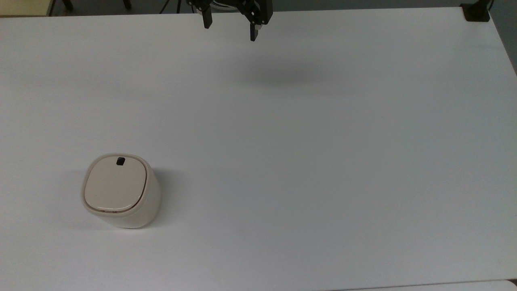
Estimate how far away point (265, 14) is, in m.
0.588
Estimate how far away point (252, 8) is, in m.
0.602
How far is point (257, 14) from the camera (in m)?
0.609
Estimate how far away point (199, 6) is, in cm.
62.4
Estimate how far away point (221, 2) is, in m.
0.602
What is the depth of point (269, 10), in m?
0.602
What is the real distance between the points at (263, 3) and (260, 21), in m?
0.037
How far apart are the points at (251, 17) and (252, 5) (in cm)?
2.1
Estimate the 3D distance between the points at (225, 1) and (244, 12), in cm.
3.7
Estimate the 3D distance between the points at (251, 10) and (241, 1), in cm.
3.4
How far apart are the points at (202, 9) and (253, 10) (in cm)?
9.1
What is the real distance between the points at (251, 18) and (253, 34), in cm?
3.5
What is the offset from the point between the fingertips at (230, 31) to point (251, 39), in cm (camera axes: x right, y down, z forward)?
3.9, 1.9, -1.8
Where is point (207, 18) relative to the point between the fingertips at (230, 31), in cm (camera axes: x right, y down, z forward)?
-4.1, -1.9, -1.3
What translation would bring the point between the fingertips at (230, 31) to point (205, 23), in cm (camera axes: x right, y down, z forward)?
-4.6, -1.2, -0.7
